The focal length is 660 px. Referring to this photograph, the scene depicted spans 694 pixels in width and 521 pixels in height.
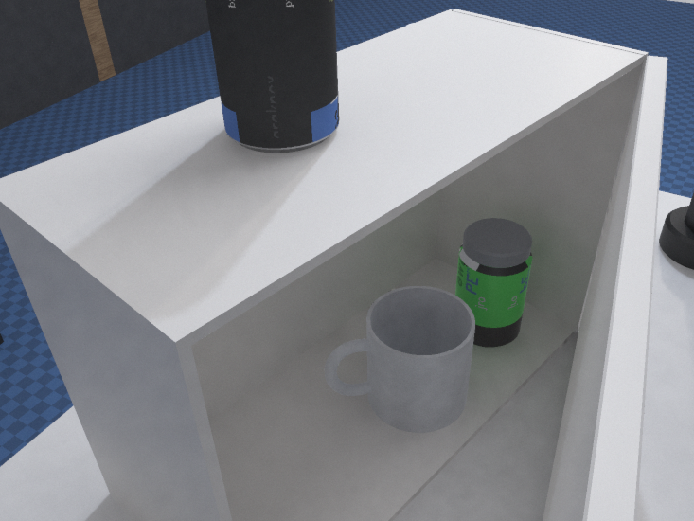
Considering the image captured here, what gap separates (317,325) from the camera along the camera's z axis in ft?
2.000

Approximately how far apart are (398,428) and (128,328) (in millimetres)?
311

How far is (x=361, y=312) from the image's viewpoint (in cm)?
65.5

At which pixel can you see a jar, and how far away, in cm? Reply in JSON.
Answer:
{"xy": [494, 278], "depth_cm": 55.4}

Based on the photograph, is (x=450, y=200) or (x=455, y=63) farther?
(x=450, y=200)

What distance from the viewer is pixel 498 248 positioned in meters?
0.550

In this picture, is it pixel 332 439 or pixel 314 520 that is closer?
pixel 314 520

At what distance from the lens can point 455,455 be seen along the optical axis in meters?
0.520

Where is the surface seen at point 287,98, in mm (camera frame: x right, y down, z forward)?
(-31, -84, 342)

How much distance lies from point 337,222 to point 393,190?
0.039m

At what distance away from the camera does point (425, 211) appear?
66.9 cm

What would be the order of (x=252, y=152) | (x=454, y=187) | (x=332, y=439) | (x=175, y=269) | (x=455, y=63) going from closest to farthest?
(x=175, y=269) < (x=252, y=152) < (x=455, y=63) < (x=332, y=439) < (x=454, y=187)

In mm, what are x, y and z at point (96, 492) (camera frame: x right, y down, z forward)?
(-192, 177, 504)

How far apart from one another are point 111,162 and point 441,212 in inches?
15.62

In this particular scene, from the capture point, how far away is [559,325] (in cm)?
63.1

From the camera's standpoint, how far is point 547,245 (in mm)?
608

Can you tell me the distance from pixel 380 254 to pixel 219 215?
1.109 feet

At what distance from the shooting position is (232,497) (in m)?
0.490
